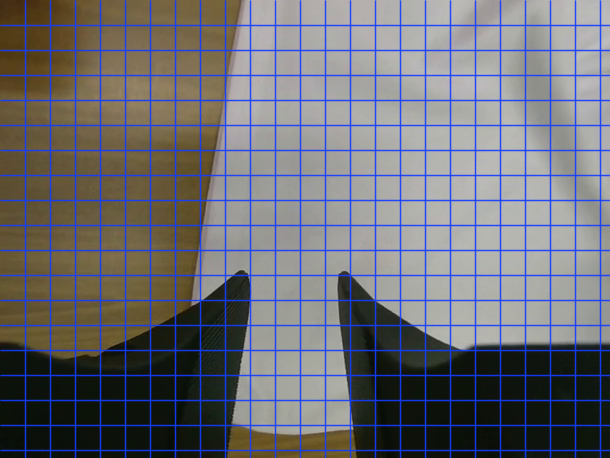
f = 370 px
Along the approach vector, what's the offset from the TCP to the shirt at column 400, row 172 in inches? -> 3.9
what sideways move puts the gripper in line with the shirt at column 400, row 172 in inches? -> 2.6 to the right
